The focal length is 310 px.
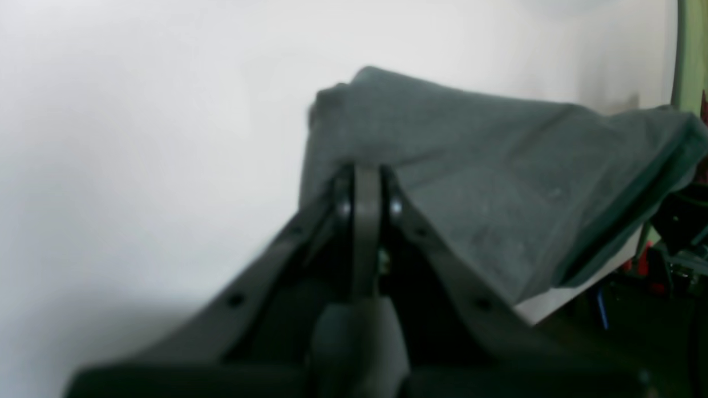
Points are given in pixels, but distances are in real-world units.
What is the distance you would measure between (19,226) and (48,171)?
1.3cm

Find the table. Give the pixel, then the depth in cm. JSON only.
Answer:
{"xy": [132, 138], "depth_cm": 7.3}

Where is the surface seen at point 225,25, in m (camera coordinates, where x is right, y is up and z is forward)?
(-0.032, 0.044, 0.079)

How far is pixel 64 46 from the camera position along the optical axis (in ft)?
0.206

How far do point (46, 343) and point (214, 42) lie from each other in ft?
0.269

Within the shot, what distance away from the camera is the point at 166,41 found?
73 millimetres

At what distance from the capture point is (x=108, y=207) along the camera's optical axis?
0.237ft

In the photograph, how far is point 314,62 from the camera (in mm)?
93

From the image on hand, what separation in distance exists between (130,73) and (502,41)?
14.5 centimetres

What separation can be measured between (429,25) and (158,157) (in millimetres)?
100

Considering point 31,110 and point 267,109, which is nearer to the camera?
point 31,110

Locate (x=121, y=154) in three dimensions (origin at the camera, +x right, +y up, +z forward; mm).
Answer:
(-53, 10, 72)

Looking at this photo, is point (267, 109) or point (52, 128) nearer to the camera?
point (52, 128)

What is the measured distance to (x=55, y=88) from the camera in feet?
0.208

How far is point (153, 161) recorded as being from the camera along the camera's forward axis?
7.6 cm

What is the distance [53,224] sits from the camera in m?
0.068

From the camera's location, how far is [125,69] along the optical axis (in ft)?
0.228

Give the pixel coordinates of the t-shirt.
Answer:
[490,167]
